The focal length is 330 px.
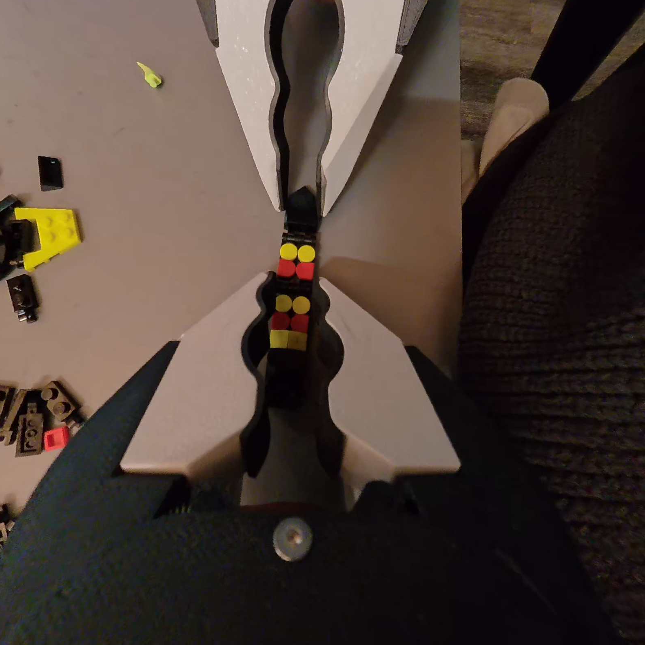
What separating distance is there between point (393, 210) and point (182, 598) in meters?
0.165

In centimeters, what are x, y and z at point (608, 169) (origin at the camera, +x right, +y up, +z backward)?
(10.1, 5.5, -12.4)

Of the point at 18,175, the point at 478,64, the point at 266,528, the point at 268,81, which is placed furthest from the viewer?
the point at 478,64

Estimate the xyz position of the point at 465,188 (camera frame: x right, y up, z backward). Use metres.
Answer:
(0.080, 0.077, -0.193)

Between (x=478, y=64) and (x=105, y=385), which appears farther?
(x=478, y=64)

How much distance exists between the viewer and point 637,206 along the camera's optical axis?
104mm

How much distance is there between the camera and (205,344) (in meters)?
0.093

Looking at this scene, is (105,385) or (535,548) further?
(105,385)

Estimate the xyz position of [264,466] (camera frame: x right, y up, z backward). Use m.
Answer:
(-0.025, -0.060, -0.137)

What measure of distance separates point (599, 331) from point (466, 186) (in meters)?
0.129

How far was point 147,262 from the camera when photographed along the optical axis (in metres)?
0.147

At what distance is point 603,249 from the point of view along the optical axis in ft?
0.351

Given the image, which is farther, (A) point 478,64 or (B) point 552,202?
(A) point 478,64

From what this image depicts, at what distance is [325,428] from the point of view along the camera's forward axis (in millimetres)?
79

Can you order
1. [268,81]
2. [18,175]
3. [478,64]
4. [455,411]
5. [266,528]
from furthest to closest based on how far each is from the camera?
1. [478,64]
2. [18,175]
3. [268,81]
4. [455,411]
5. [266,528]

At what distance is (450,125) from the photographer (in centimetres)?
18.3

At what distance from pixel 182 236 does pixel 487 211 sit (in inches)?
6.04

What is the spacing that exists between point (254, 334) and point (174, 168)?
112 millimetres

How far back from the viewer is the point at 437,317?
6.32 inches

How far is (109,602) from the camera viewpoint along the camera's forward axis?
0.042m

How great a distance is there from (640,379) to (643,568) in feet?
0.139

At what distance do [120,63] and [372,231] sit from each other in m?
0.162

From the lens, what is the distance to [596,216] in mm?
118
